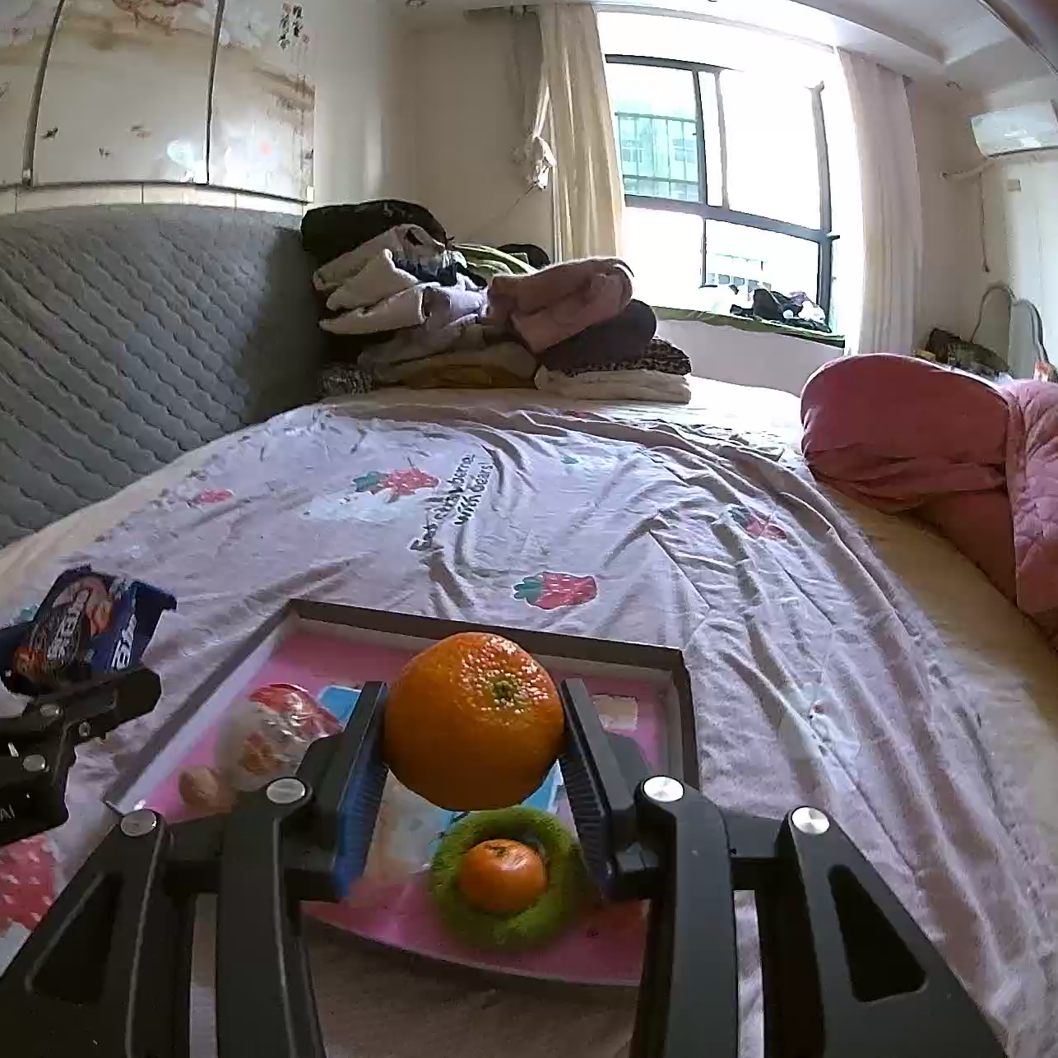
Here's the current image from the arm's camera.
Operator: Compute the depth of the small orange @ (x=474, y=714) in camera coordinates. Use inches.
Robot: 3.8 in
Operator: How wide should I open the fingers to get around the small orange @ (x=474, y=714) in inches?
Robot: 1.5 in
